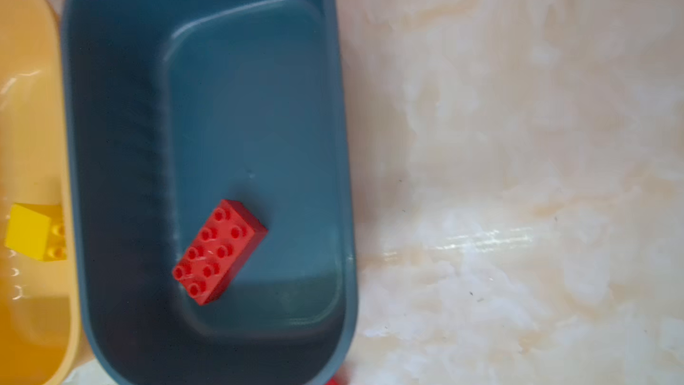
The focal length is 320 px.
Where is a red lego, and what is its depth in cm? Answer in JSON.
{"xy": [231, 234], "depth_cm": 20.8}
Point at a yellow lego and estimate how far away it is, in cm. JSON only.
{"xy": [35, 236], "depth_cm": 23.2}
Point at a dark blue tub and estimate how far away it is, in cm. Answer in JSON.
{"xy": [206, 101], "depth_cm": 23.4}
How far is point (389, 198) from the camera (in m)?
0.21
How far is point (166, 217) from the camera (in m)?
0.24
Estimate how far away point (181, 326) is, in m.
0.23
